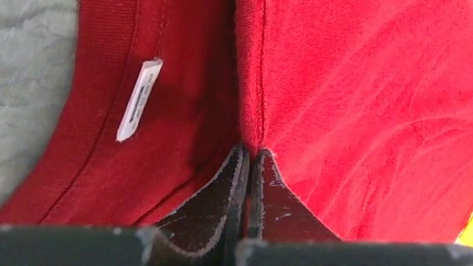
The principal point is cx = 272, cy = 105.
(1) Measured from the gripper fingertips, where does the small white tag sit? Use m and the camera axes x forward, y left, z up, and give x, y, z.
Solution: (-0.006, 0.035, 0.030)
